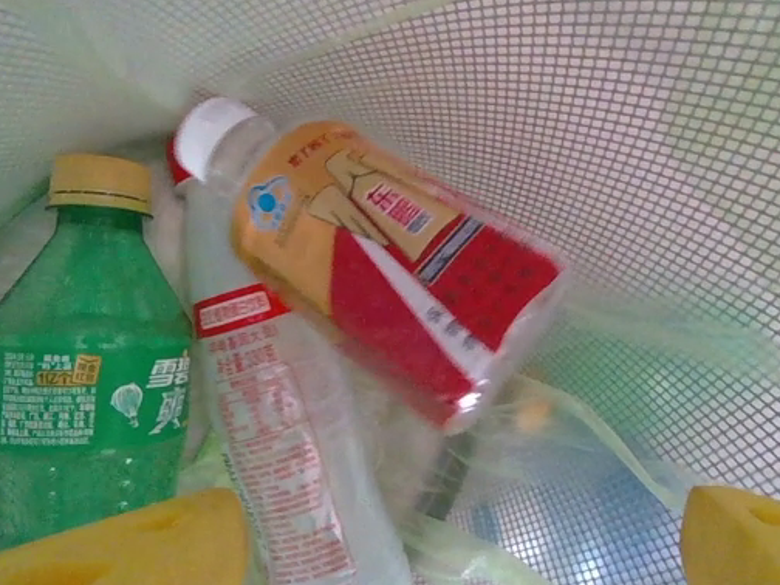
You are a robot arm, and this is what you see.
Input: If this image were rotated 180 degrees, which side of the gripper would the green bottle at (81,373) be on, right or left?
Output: Right.
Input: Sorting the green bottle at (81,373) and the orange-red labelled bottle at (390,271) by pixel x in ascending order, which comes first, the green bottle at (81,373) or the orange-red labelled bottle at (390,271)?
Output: The green bottle.
